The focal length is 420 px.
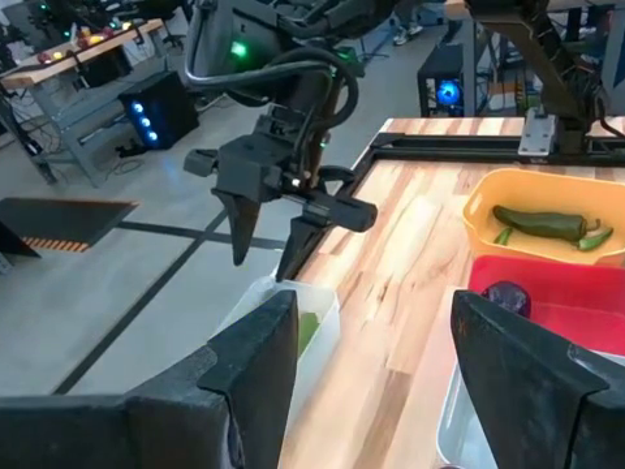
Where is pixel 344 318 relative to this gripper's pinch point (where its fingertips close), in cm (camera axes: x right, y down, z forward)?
(2.8, 9.4, 46.3)

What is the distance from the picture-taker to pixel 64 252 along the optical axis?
2.647 m

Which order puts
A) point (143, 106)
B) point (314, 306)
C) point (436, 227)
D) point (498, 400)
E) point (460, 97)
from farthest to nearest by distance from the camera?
1. point (143, 106)
2. point (460, 97)
3. point (436, 227)
4. point (314, 306)
5. point (498, 400)

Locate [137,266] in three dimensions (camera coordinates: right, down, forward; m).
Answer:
(-0.938, 0.172, 2.317)

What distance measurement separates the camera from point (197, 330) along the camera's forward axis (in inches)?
71.54

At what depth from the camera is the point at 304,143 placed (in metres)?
0.348

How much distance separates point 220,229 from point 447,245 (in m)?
1.910

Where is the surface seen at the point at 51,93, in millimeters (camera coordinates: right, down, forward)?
(-1927, -1046, 3220)

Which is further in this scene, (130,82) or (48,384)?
(130,82)

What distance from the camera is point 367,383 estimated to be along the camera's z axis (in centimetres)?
48.6

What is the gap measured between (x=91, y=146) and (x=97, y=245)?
1.132 metres

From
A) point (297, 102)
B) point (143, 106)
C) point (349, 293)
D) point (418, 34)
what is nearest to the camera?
point (297, 102)

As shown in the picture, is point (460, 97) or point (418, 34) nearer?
point (460, 97)

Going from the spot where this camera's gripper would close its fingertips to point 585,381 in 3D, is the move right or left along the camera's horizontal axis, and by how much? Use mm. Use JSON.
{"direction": "right", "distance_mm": 24}

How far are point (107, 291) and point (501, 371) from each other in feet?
7.918

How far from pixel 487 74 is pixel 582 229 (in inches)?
83.38

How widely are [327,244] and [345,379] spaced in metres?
0.260

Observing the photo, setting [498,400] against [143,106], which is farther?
[143,106]

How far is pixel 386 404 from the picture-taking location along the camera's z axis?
46.0cm

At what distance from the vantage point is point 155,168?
3288mm

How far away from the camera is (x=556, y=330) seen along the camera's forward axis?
0.472 metres

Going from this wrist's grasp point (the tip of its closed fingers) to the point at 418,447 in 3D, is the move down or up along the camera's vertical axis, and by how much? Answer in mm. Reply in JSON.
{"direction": "down", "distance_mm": 194}

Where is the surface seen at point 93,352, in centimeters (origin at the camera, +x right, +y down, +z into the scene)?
(-95.4, 51.5, 187.9)

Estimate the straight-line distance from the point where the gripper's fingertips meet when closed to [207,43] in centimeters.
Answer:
27.8

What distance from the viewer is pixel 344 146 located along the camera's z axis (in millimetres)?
2795

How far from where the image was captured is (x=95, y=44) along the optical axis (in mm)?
3068

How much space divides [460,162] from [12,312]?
2.442 metres
